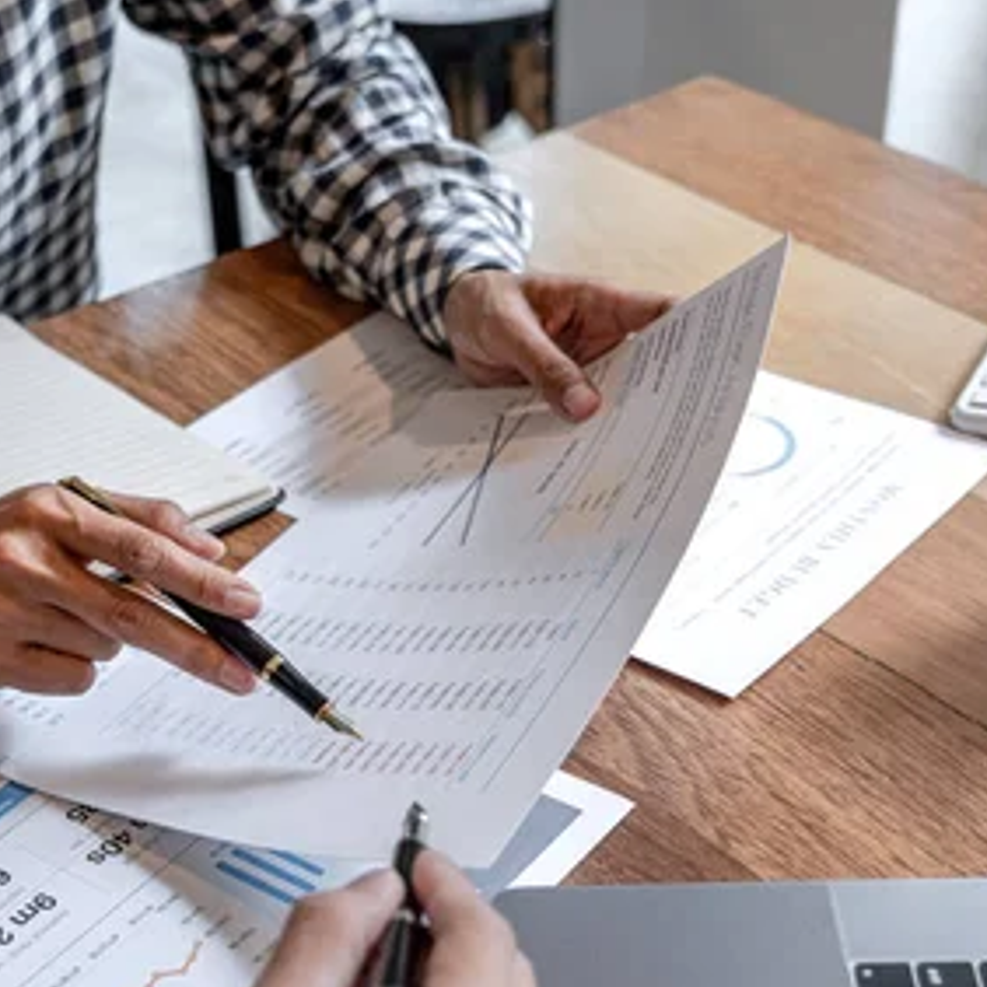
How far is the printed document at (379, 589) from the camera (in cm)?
78.9
